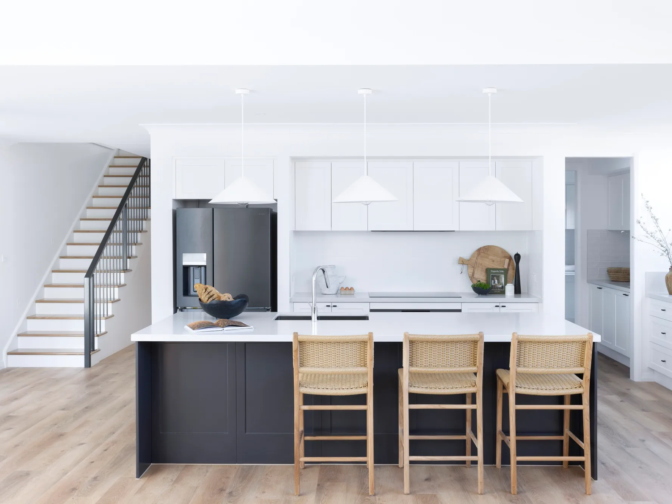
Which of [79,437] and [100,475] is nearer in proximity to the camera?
[100,475]

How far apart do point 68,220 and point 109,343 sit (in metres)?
2.06

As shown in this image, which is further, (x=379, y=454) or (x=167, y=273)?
(x=167, y=273)

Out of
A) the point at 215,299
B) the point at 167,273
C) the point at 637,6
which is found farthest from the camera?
the point at 167,273

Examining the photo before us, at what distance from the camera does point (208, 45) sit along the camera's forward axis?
317 centimetres

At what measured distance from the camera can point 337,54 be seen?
3174 mm

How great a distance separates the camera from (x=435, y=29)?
3.15 m

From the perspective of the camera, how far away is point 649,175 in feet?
17.6

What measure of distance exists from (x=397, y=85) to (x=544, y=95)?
1.14 m

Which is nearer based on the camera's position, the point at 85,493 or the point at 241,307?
the point at 85,493

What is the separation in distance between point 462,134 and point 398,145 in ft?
2.05

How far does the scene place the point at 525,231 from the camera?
19.4 feet

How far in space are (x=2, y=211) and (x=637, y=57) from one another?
6213 millimetres

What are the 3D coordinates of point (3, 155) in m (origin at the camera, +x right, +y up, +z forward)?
(-3.69, 1.07, 6.04)

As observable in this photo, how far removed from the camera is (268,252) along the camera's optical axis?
5234 millimetres

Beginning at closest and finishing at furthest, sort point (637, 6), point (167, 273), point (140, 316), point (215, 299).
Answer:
point (637, 6)
point (215, 299)
point (167, 273)
point (140, 316)

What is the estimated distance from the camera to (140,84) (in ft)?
11.7

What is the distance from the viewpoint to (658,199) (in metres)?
5.38

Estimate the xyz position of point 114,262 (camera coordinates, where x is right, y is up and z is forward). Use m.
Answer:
(-2.93, -0.13, 7.19)

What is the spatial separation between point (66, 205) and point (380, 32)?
597 cm

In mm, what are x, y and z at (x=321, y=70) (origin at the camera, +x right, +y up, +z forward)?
(-88, 1102, 3295)

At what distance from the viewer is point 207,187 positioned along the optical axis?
5.33m

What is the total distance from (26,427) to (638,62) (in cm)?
490
